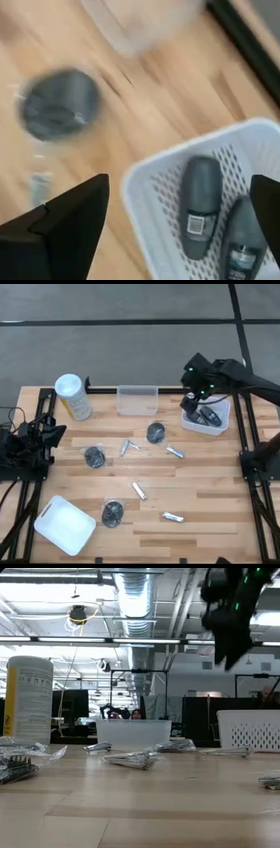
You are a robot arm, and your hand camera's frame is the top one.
What depth does the camera see pixel x=273, y=64 at (inches)? Just the number.
=> 11.1
Seen from the camera, which is farther off, pixel x=274, y=237 or pixel x=27, y=22?
=> pixel x=27, y=22
Camera-to-white perforated basket at x=140, y=182 range (inches)? Just the number.
=> 11.8
I'd like to know the distance between pixel x=10, y=17 and the white perforated basket at x=140, y=182. Answer in inches. Just the number.
=> 9.9
What's the camera depth reading for pixel x=61, y=140 (inches)? Just the number.
=> 12.1
